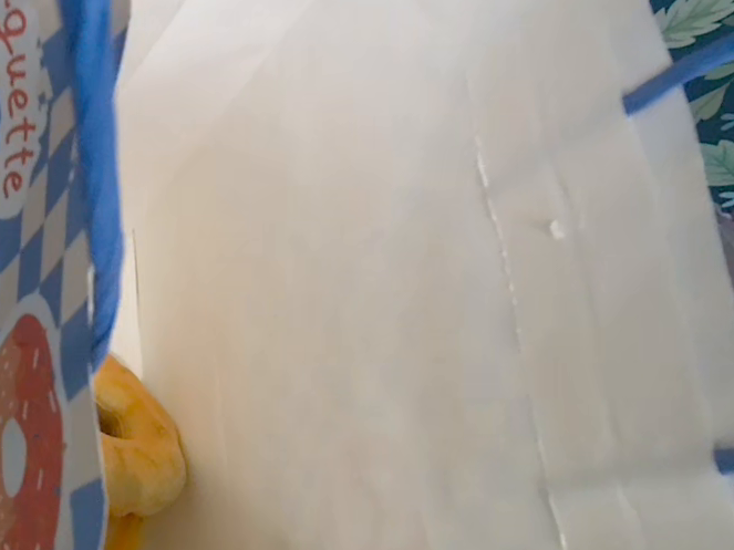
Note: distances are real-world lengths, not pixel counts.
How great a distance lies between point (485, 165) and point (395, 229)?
0.116ft

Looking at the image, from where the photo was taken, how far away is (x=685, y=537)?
17.5 cm

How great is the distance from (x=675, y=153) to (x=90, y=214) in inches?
5.39

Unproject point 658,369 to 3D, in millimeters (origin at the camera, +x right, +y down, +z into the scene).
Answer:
(54, 19, 182)

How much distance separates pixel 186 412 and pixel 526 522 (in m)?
0.164

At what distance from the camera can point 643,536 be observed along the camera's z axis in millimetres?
181

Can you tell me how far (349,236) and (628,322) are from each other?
3.85 inches

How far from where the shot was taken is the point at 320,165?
10.62 inches

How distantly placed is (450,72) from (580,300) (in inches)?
2.72

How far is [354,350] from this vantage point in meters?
0.256

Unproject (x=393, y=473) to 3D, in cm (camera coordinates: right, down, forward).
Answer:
(0.6, 5.6, 23.7)

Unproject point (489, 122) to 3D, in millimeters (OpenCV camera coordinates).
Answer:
(27, -35, 218)

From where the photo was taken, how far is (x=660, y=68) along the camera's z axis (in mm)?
195

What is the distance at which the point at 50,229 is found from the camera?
92mm

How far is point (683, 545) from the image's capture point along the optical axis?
6.86 inches

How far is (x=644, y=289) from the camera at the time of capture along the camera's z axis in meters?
0.185

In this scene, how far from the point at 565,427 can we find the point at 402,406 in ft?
0.180

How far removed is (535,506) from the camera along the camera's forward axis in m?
0.200
